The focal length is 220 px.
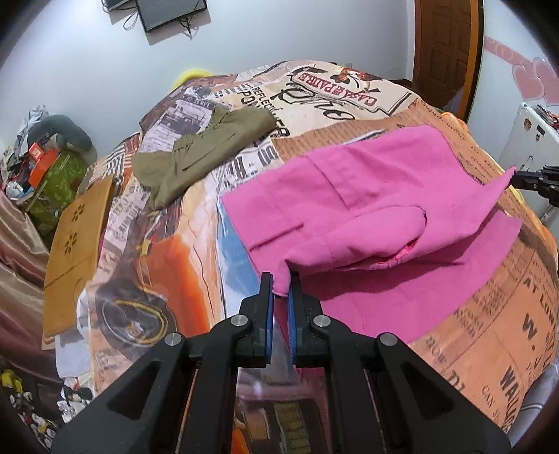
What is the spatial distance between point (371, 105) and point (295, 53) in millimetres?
1293

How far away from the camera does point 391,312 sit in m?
0.121

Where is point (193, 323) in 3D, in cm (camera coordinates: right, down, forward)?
(-9.1, 10.3, 19.5)

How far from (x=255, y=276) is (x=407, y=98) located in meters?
0.534

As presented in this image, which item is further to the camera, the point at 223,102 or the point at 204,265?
the point at 223,102

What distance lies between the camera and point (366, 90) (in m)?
0.446

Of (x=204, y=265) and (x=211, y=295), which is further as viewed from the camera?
(x=204, y=265)

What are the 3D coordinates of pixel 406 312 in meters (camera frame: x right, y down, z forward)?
(0.087, 0.061, 0.121)

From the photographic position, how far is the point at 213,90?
1.789 feet

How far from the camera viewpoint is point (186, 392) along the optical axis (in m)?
0.052

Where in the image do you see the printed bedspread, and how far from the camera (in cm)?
[168, 265], 25.1 cm

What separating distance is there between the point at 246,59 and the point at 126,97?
864 millimetres

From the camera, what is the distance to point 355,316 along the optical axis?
12.1 cm

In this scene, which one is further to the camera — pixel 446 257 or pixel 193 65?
pixel 193 65

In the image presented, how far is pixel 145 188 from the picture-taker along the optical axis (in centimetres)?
37.2

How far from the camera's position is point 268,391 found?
0.369 feet

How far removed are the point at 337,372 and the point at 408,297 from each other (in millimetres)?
107

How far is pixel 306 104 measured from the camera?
0.421m

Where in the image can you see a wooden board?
(75, 244)
